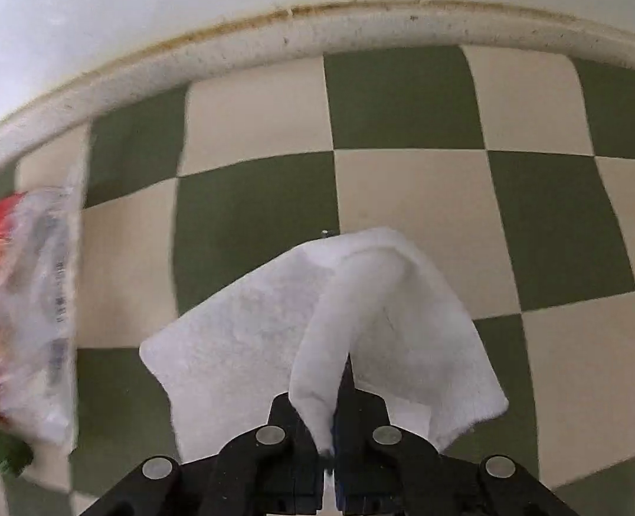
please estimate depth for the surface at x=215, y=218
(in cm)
16.2 cm.
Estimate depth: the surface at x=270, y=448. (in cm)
7.4 cm.
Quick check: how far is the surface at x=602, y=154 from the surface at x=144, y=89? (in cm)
27.7 cm.
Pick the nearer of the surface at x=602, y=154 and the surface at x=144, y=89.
The surface at x=602, y=154.
